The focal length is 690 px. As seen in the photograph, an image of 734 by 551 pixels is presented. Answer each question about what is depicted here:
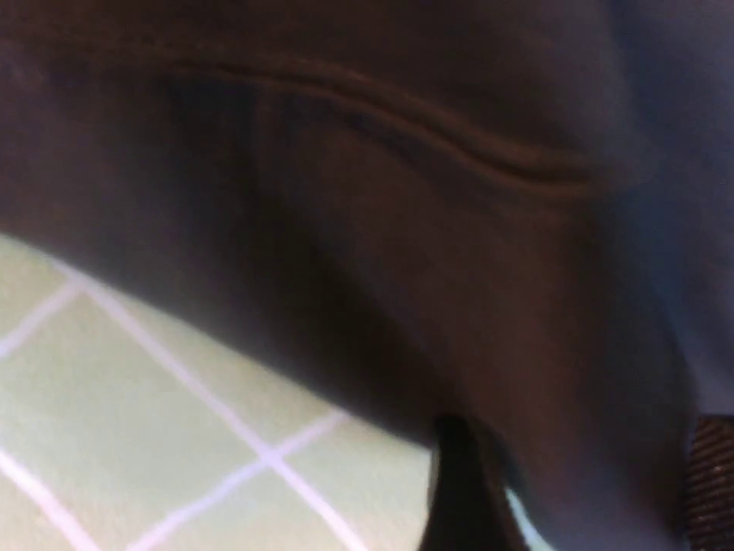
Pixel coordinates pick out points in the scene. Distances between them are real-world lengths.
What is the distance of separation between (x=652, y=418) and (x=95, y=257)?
0.300 ft

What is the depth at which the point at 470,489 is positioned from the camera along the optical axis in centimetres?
9.2

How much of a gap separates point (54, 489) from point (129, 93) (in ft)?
0.24

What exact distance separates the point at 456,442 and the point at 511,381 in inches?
0.63

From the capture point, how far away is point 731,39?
0.304ft

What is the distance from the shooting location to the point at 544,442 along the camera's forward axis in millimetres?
117

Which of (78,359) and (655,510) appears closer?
(78,359)

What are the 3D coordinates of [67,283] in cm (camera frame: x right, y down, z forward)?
(-4.3, 0.1, 9.8)

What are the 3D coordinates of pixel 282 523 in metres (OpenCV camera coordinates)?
(-0.016, 0.046, 0.126)

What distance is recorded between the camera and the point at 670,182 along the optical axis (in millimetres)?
102

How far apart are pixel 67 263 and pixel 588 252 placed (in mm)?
75

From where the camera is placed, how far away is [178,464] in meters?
0.12

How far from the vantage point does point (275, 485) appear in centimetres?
12.0

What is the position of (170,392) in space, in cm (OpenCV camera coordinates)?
(-3.1, 1.8, 10.8)

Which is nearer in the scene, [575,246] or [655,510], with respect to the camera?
[575,246]

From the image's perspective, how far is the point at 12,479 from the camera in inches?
4.71

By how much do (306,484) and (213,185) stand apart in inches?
2.22

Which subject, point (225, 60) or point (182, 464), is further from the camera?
point (182, 464)

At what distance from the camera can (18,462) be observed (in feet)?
0.38

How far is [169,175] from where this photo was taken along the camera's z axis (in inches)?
3.66

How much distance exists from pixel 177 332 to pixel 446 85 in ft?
0.17
